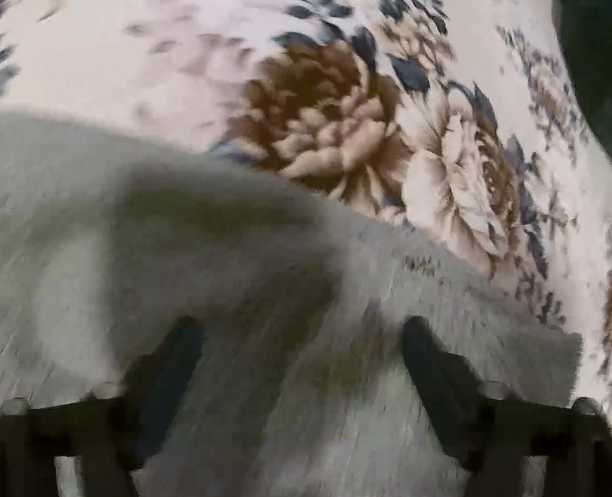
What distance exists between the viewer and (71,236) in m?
0.161

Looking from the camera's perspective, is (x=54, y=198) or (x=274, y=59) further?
(x=274, y=59)

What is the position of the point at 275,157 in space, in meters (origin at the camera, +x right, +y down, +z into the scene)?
(-0.021, -0.063, 0.235)

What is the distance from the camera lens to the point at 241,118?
0.228 m

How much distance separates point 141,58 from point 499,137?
0.378 m

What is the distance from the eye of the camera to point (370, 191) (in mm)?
261

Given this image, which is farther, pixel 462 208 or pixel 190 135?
pixel 462 208

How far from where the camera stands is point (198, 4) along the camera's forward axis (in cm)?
22.2

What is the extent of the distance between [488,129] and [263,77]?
263 mm

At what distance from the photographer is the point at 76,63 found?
181 millimetres

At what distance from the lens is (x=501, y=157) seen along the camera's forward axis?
343mm

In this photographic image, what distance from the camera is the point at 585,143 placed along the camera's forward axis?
44.8 centimetres

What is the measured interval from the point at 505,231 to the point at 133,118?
35.8 cm

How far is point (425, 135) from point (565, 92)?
420mm

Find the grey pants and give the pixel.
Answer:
(160,240)

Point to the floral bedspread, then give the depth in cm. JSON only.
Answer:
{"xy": [183, 31], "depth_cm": 21.6}

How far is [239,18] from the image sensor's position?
236mm

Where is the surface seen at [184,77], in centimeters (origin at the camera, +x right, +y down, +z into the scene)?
(-8.7, -12.0, 21.4)

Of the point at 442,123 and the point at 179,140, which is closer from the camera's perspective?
the point at 179,140
